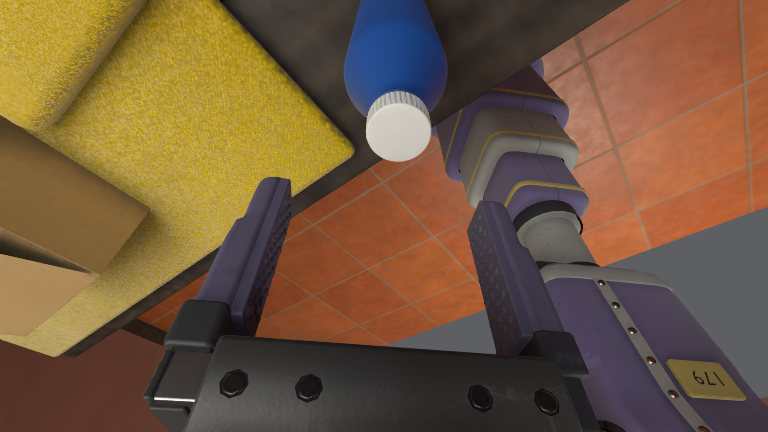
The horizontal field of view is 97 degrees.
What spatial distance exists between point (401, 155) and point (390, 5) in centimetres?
13.5

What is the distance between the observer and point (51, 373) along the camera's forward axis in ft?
6.311

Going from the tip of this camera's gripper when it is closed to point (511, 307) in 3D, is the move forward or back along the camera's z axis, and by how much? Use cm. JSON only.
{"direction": "back", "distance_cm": 3.6}

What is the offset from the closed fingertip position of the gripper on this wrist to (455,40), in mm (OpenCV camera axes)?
(82, -198, 265)

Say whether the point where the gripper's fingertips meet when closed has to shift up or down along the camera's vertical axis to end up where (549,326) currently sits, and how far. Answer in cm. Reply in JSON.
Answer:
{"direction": "down", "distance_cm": 3.2}

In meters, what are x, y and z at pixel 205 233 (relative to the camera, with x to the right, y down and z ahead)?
(-0.298, 0.029, 0.574)

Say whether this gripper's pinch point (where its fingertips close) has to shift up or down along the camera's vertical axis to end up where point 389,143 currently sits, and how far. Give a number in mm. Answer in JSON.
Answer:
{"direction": "up", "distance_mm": 37}

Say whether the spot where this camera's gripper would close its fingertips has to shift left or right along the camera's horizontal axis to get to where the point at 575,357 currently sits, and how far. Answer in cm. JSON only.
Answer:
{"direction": "right", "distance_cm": 4.6}

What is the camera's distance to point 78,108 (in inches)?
16.78

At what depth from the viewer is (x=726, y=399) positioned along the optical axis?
350 mm

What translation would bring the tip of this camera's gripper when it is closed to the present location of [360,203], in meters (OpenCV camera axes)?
(-0.115, -0.057, 1.543)

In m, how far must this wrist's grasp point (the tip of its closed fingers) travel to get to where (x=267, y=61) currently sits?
0.341

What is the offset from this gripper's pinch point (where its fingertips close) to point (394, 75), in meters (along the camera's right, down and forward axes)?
(0.006, -0.080, 0.074)

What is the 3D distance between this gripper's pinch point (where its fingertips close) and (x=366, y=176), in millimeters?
1448

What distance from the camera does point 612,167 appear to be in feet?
5.010

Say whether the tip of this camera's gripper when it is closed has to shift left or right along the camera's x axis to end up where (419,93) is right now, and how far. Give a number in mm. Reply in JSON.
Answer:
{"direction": "right", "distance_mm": 21}

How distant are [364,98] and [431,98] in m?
0.044

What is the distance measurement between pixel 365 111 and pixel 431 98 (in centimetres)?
4.4

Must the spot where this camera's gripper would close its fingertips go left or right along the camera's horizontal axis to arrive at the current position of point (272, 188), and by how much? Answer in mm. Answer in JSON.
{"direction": "left", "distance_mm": 38}

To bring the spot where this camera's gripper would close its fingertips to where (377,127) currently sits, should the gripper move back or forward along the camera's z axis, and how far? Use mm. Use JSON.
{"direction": "forward", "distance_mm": 54}
